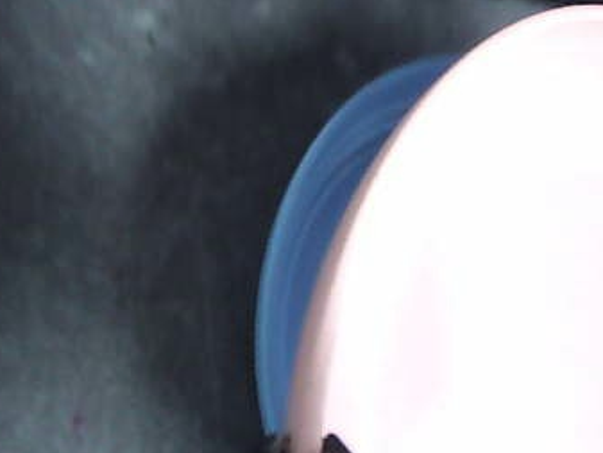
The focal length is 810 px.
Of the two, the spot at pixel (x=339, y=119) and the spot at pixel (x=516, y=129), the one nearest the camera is the spot at pixel (x=516, y=129).
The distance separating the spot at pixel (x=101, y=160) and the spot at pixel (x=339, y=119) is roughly 69 mm.
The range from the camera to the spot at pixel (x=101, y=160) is 222 mm.
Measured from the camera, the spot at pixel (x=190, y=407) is 222 mm away.
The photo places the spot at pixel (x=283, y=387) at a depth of 220 mm.
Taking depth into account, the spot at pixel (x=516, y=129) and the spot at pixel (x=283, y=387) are 91 mm apart.
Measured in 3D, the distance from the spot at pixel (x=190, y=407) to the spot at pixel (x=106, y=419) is 24 mm.
